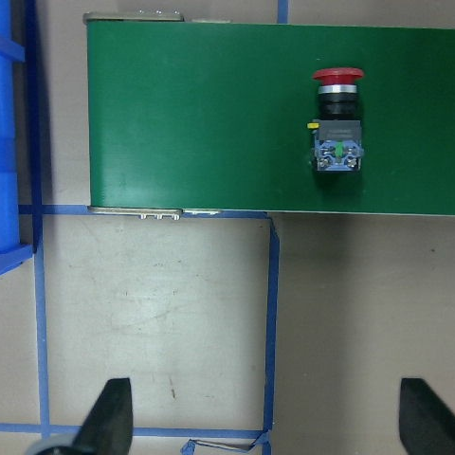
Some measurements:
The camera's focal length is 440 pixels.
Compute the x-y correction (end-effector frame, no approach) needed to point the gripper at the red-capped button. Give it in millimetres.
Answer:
right: 61 millimeters, then up: 156 millimeters
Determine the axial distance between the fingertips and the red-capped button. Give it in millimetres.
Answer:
207 millimeters
